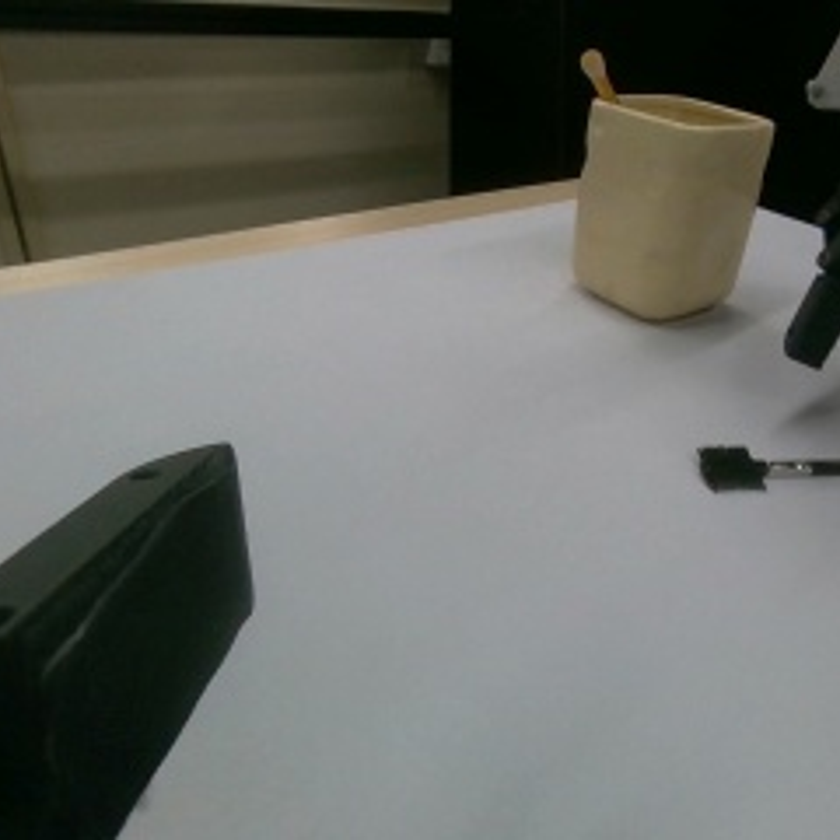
Question: The cream square ceramic cup: how wide (millimeters)? A rough figure will do. Answer in JSON.
Answer: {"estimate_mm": 97}

Question: distance from camera to the cream square ceramic cup (millimeters)? A rough figure will do. Answer in JSON.
Answer: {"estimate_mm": 383}

